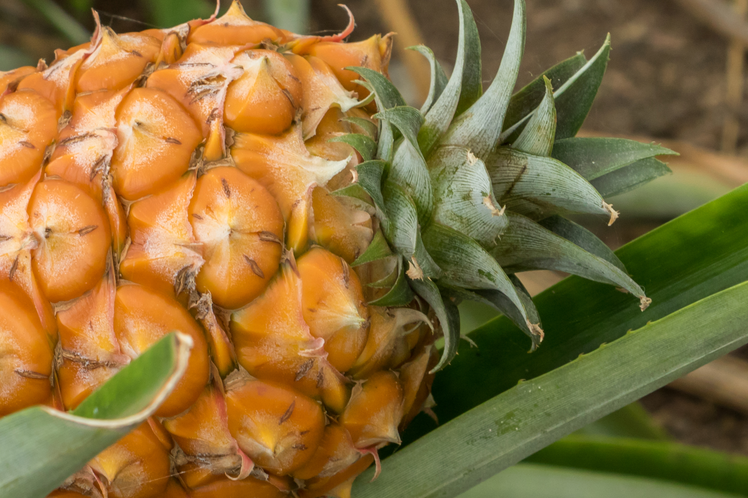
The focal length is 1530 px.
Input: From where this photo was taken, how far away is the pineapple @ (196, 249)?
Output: 0.378 meters
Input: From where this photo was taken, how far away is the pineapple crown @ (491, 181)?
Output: 0.386 meters
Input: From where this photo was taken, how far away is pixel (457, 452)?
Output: 0.385 meters
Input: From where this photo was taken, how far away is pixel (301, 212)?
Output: 0.382 meters
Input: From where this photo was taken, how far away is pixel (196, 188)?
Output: 0.382 meters
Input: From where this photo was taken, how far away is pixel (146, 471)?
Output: 0.385 meters
